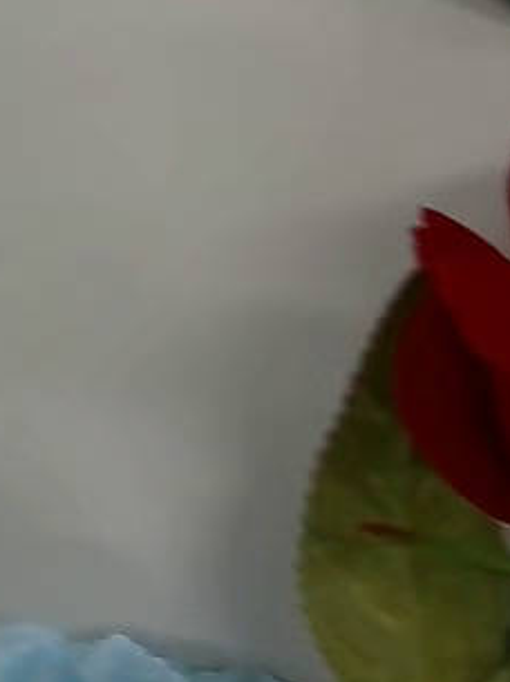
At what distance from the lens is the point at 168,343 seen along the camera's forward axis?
163mm

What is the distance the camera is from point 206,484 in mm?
165

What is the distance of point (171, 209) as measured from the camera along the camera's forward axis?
16.1cm

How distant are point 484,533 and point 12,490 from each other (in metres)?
0.089

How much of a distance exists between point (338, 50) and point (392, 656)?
103 mm

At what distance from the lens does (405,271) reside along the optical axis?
0.515ft

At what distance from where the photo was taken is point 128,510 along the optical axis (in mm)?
167

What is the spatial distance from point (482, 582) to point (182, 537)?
0.185 feet

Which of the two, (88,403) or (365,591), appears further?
(88,403)

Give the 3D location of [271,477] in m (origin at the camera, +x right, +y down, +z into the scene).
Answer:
(0.003, 0.026, 0.163)

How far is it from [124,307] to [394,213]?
5.2 centimetres

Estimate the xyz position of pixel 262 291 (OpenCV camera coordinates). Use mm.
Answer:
(1, -9, 160)

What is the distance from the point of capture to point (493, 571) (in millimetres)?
147

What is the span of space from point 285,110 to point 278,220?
19 millimetres

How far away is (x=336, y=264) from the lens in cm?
15.8

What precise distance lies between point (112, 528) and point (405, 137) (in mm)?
90

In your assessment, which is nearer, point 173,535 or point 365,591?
point 365,591

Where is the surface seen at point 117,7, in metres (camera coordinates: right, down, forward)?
(-0.024, -0.059, 0.158)

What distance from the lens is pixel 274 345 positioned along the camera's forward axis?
0.528 feet

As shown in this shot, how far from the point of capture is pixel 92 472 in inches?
6.59
